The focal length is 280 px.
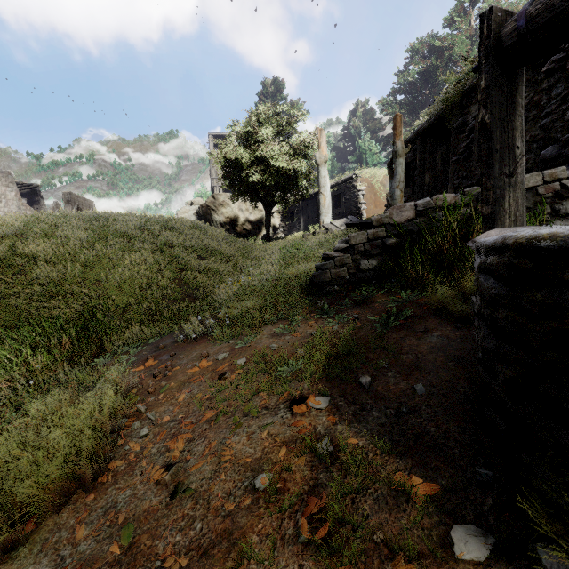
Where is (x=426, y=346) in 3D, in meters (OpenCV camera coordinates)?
(0.98, 0.43, 1.96)

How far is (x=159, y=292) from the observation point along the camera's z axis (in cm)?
504

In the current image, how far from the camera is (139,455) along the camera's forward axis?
169cm

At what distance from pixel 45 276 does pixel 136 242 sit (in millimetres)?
1651

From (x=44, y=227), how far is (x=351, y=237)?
6.36m

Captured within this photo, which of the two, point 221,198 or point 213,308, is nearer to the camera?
point 213,308

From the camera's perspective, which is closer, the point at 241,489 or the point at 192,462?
the point at 241,489

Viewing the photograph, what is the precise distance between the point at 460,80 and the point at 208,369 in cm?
706

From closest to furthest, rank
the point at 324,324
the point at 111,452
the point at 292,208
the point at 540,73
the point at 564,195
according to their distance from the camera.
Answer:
the point at 111,452 < the point at 324,324 < the point at 564,195 < the point at 540,73 < the point at 292,208

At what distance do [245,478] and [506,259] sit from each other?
4.66 ft

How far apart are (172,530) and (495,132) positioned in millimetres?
2610

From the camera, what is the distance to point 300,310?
3055 millimetres

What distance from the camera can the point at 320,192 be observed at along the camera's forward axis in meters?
13.5

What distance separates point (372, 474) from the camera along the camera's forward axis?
1.19 meters

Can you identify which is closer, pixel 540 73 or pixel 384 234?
pixel 384 234

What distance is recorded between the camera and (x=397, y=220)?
338 centimetres

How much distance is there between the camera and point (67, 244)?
5461 mm

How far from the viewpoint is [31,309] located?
4.58m

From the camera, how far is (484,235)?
1.29 metres

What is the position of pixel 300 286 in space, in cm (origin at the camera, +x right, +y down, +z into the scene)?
(23, 3, 401)

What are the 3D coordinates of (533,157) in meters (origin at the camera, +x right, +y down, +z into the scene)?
(3.45, -1.76, 3.94)

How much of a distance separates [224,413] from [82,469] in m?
0.78

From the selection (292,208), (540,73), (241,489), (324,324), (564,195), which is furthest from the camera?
(292,208)
